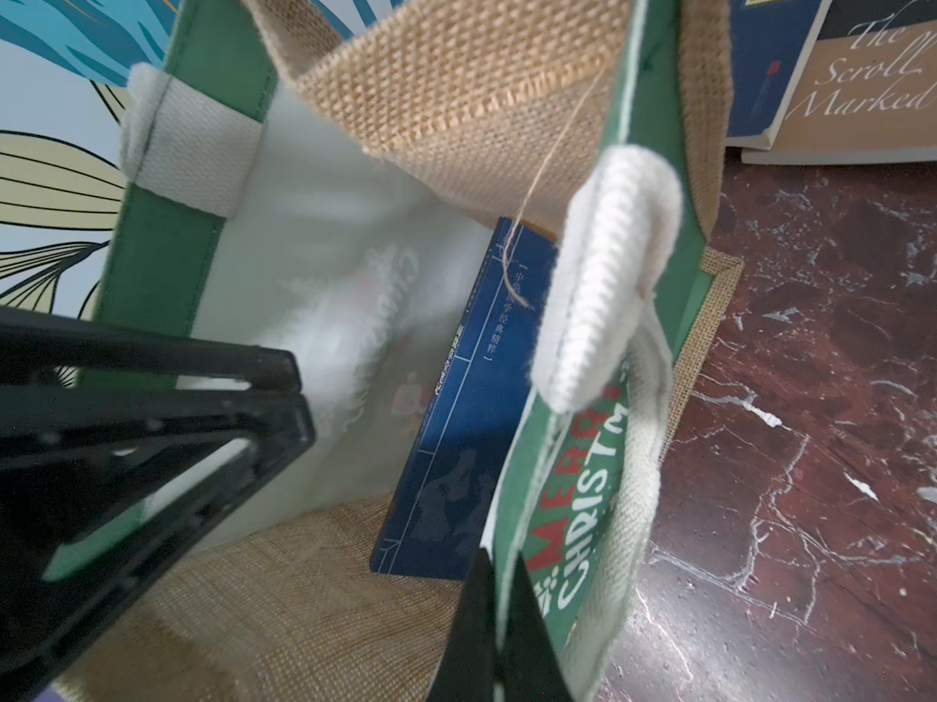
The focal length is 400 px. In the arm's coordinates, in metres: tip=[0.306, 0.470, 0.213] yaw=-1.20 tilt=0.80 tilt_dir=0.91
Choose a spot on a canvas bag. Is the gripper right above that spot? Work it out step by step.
Canvas bag: pixel (344, 626)
Where the gripper would land: (635, 479)
Gap right in the picture ~ -0.106 m
Gap up in the picture ~ -0.053 m
Picture right, in the arm's axes = (cos(yaw), sin(yaw)) = (cos(-1.20), sin(-1.20)) = (0.362, -0.932)
Picture up, in the arm's axes = (-sin(yaw), cos(yaw)) = (0.932, 0.362)
Move = gap right * picture right + gap up * picture up = -0.106 * (0.362, -0.932) + (-0.053) * (0.932, 0.362) = (-0.088, 0.080) m
Target = tip + move = (0.306, 0.470) + (-0.088, 0.080) = (0.218, 0.550) m
Distance to move = sqrt((-0.088)**2 + 0.080**2) = 0.119 m
Lined up (within 0.02 m)? 0.119 >= 0.02, so no
